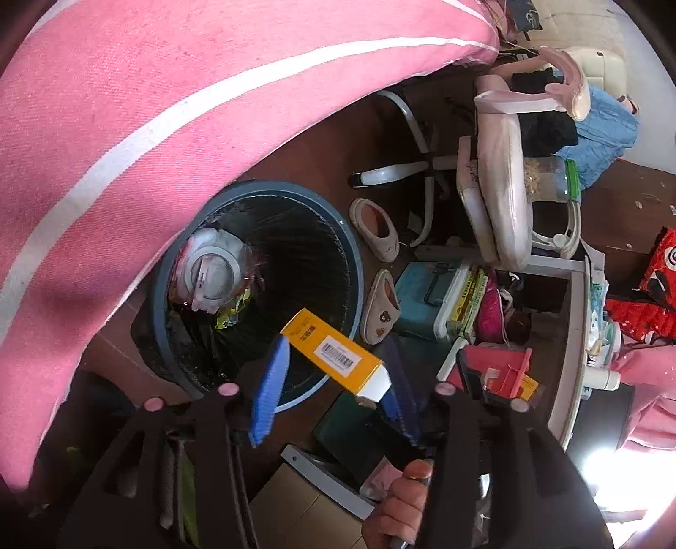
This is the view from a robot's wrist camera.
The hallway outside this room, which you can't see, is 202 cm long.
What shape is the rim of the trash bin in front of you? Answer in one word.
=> Round
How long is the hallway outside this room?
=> The hallway is 202 cm long.
How far back from the lens is the white tape roll seen at (213, 270)?
=> 40.1 cm
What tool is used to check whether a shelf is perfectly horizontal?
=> A spirit level
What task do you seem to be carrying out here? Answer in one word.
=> Tidying
Guess how far the spot seen at (427, 295) is from the lens.
=> 86.2 cm
What distance is the spot at pixel (503, 275) from the camera at?
=> 79.1 cm
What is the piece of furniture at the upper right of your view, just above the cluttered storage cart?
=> A pale office chair
